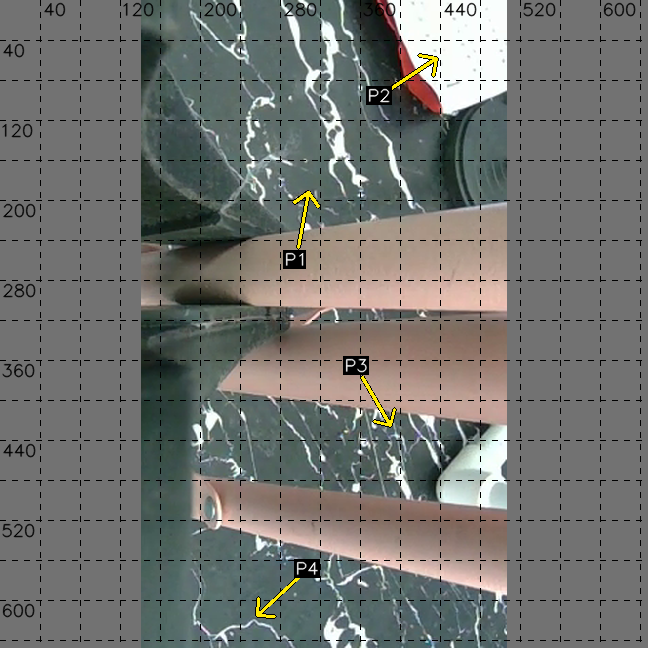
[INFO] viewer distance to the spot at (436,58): 423 mm.
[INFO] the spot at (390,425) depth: 415 mm.
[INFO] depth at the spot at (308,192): 376 mm.
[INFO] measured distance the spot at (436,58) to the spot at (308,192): 152 mm.
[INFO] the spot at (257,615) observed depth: 351 mm.
